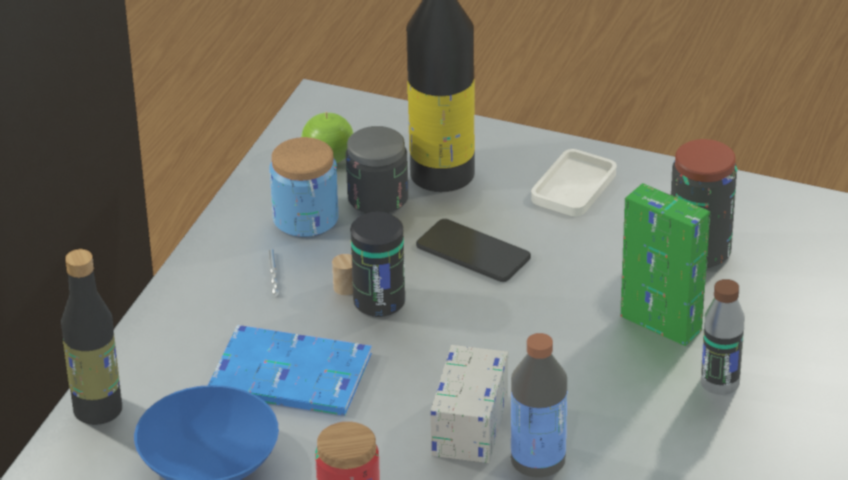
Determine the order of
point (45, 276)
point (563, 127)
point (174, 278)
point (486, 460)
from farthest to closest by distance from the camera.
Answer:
point (563, 127)
point (45, 276)
point (174, 278)
point (486, 460)

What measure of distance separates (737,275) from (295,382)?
59.5 cm

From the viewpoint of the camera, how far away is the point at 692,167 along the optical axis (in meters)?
3.223

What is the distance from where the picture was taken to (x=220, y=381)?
3130 mm

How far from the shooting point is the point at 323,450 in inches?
111.51

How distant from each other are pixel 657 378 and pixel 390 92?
1725 mm

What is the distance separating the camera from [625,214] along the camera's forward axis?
313.4 cm

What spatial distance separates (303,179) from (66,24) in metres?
0.472

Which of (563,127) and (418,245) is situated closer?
(418,245)

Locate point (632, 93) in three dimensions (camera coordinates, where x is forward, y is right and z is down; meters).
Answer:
(4.755, 0.384, -0.270)

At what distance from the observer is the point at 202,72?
483.4 cm

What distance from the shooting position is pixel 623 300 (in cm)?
321.5

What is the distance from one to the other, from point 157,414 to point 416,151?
0.580 meters

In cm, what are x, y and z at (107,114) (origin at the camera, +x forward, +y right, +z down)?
(374.6, -45.9, -18.2)

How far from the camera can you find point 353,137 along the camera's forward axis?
338.8 cm

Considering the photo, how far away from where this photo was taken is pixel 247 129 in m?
4.685

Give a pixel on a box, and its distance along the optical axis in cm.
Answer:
(664, 263), 313.4 cm

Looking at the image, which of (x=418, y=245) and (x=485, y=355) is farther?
(x=418, y=245)
